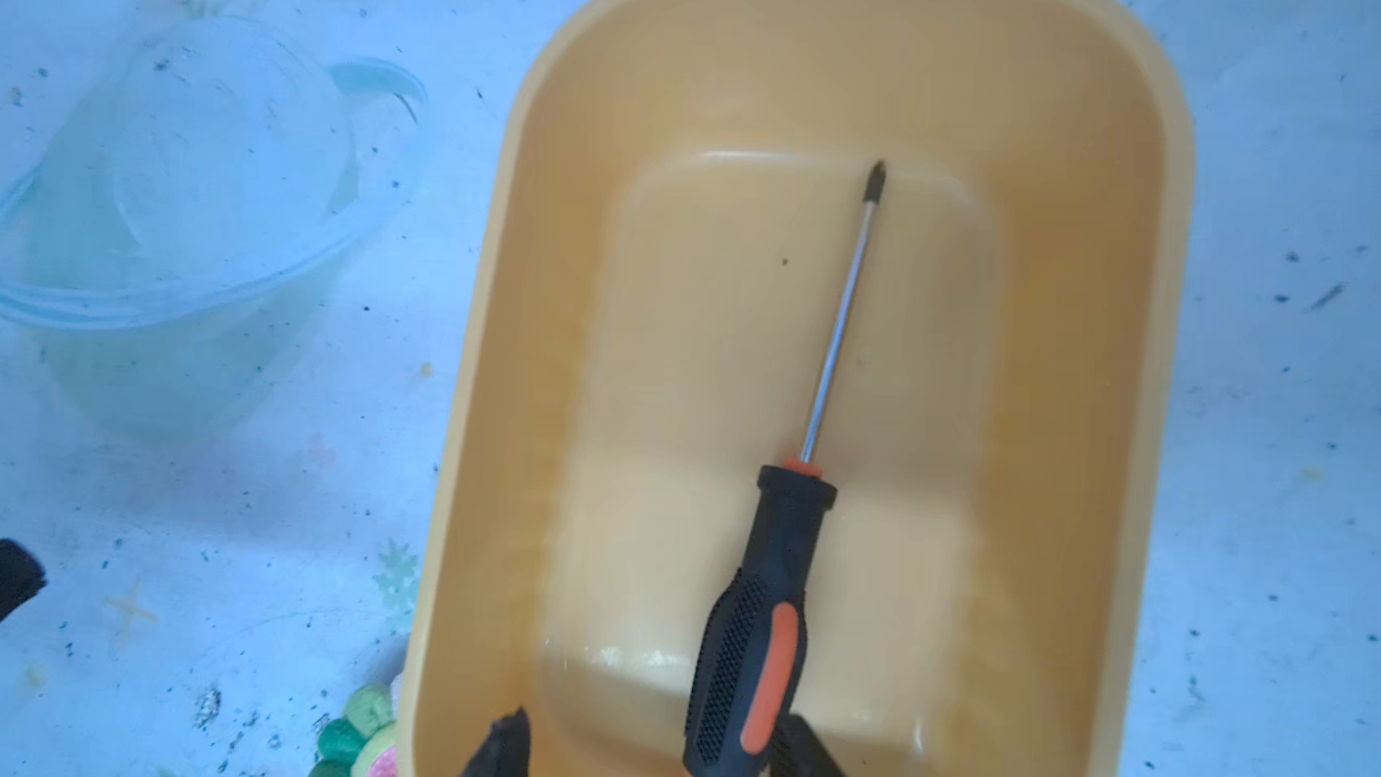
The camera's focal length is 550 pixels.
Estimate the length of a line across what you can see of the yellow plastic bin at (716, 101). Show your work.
True size ≈ 16.6 cm
Edges: (458, 385), (1155, 477)
Apparent size = √((1155 − 458)² + (477 − 385)²) = 703 px
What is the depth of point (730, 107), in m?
0.191
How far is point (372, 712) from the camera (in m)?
0.203
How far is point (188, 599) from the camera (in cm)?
24.5
